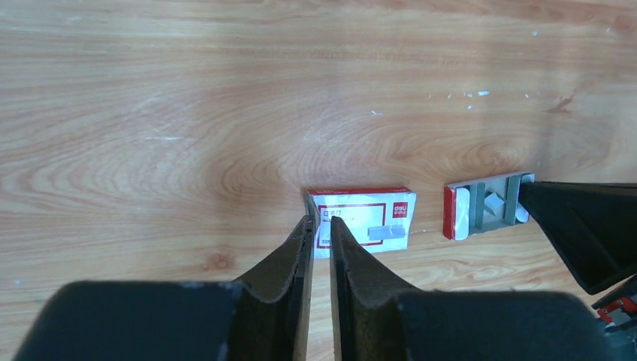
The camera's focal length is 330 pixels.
Is the camera more than 0.12 m away from point column 456, row 44?
=> Yes.
If you measured straight from point column 408, row 22 to the sleeve at pixel column 360, row 218 with a ruler, what would you get?
=> 0.118 m.
how far away is the sleeve at pixel column 360, row 218 from the camera in this shot
=> 0.194 m.
